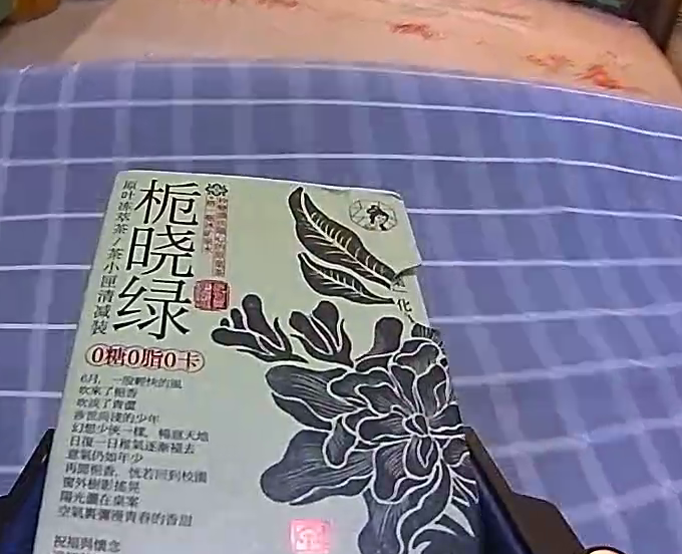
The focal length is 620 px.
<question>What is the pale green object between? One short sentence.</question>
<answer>It is between the two dark gripper jaws.</answer>
<question>Is the point at (295, 533) nearer the camera than the point at (42, 37), or is it the reverse?</question>
<answer>the point at (295, 533)</answer>
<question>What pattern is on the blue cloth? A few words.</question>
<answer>White crossing lines</answer>
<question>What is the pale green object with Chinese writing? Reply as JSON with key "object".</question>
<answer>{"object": "tea box"}</answer>
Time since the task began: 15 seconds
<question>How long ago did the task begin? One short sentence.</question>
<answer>The task began 15 seconds ago.</answer>
<question>How far does the point at (337, 37) sit from the point at (323, 550) (cm)?</question>
<answer>approx. 157 cm</answer>
